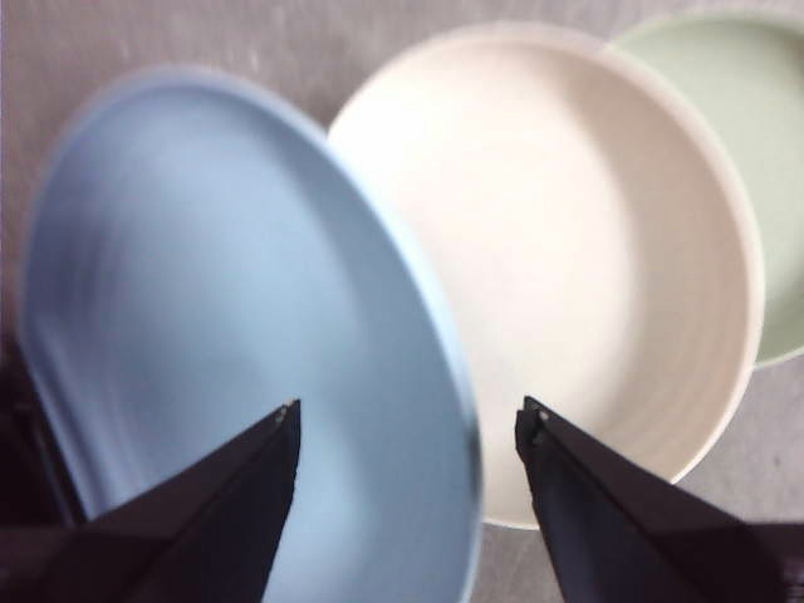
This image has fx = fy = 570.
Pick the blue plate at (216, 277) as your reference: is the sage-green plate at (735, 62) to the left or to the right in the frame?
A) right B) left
A
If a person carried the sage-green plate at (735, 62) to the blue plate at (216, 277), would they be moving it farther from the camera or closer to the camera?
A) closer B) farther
A
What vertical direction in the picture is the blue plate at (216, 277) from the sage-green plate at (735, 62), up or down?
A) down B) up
A
